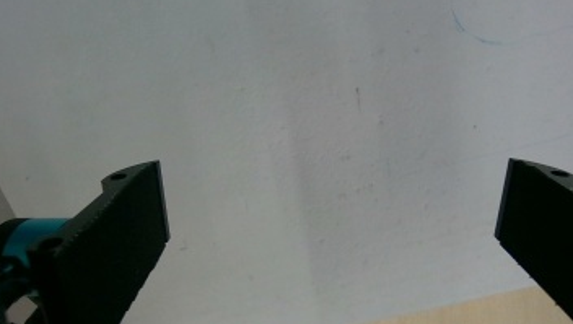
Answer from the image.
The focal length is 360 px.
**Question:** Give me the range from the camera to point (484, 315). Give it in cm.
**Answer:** 31.4 cm

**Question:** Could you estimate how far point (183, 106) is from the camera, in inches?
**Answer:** 8.5 in

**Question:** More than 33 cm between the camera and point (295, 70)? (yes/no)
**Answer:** no

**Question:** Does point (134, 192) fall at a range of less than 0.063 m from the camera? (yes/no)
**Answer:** no

